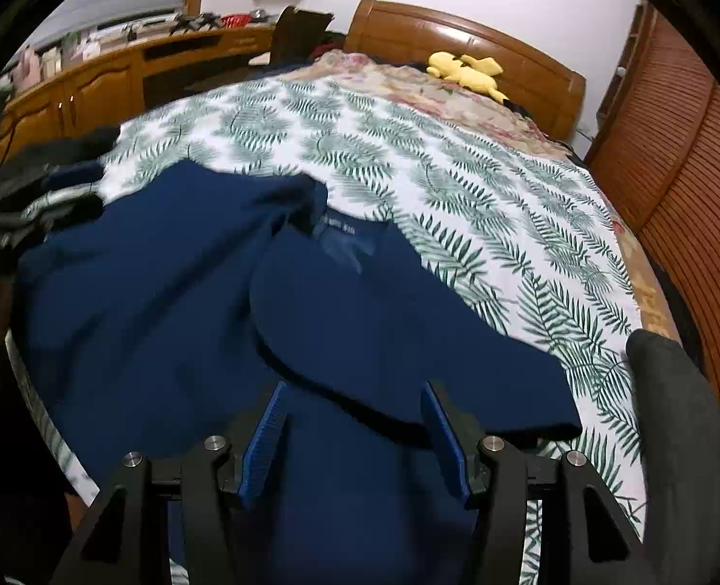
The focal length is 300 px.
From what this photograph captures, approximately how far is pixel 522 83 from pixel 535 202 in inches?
55.35

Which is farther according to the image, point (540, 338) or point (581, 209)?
point (581, 209)

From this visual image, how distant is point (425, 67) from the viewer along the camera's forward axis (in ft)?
4.371

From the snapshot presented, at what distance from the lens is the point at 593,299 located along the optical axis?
35.3cm

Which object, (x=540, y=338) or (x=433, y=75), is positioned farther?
(x=433, y=75)

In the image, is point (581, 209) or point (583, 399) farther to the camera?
point (581, 209)

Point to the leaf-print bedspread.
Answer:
[476, 184]

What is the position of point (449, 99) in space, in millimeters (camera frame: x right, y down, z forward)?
(433, -944, 1187)

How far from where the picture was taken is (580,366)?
0.271m

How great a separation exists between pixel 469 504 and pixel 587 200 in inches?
31.43

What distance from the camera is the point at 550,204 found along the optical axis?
530 mm

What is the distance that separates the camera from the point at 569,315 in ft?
1.063

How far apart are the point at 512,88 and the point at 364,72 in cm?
86.9

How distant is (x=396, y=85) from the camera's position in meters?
1.191

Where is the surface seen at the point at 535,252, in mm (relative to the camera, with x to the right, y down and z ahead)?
(266, -64, 396)

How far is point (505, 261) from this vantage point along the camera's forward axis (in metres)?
0.367

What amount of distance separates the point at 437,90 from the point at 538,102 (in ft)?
2.198

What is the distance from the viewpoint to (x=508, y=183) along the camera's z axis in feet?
1.817
